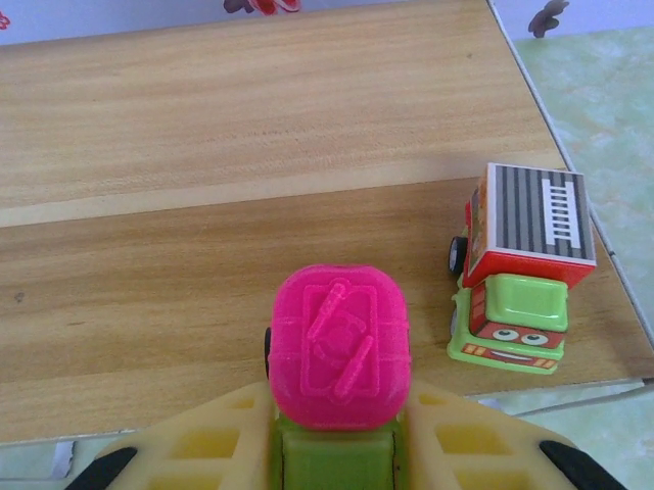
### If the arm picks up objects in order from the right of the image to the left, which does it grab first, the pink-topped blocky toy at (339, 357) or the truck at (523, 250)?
the truck

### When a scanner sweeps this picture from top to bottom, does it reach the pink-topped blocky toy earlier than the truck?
no

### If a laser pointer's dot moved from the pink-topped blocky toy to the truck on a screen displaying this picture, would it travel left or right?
right

